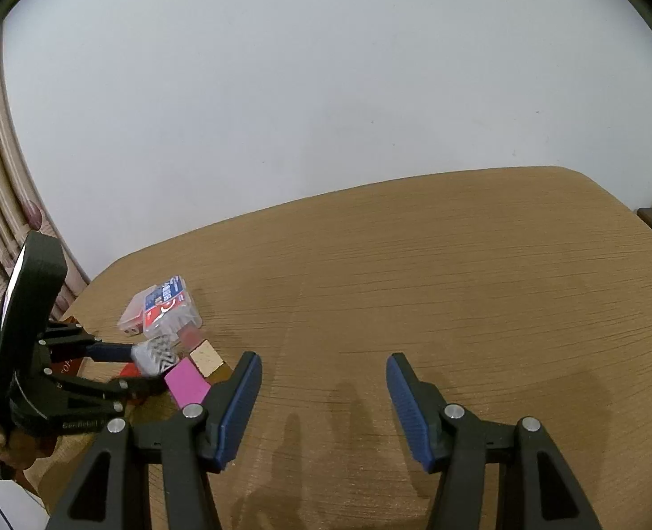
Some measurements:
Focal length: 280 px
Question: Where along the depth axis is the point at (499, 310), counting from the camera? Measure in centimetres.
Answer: 18.0 centimetres

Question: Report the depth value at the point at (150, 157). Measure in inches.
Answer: 17.9 inches

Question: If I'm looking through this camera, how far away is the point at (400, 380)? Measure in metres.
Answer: 0.093 metres

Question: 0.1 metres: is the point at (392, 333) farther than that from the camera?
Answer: yes

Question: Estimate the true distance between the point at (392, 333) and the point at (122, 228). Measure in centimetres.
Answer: 71.0 centimetres

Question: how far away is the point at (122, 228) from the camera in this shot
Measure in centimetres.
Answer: 57.3 centimetres

